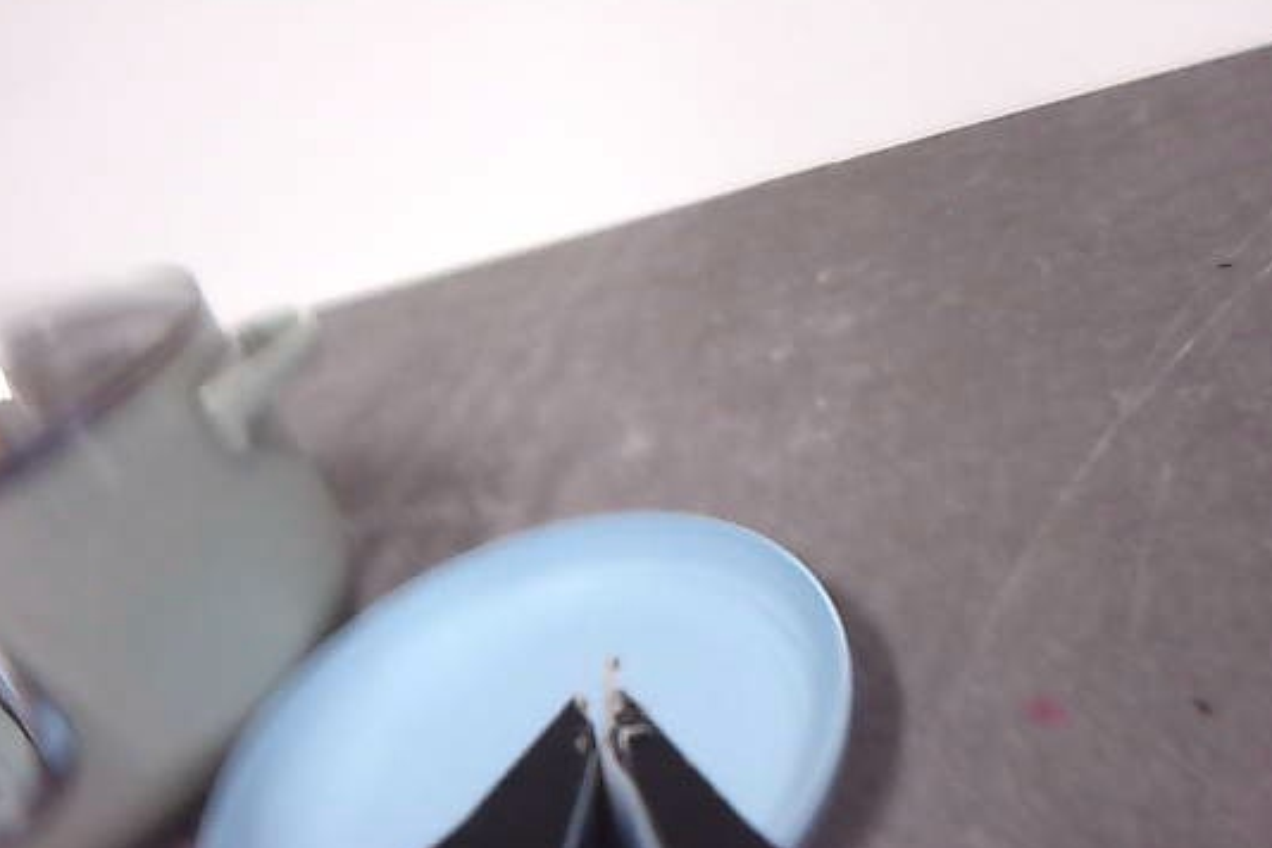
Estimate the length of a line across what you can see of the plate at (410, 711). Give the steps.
True size ≈ 20.0 cm
Edges: (232, 757), (848, 657)
Size in pixels = √((848 − 232)² + (757 − 657)²) = 624 px
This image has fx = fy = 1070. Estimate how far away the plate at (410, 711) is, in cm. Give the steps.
Distance = focal length × true size ÷ size in pixels = 1070 × 20.0 ÷ 624 = 34.3 cm
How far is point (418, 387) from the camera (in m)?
0.661
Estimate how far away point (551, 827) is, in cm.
9.5
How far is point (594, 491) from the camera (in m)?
0.474
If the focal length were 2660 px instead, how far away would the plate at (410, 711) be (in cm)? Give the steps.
Distance = focal length × true size ÷ size in pixels = 2660 × 20.0 ÷ 624 = 85.3 cm
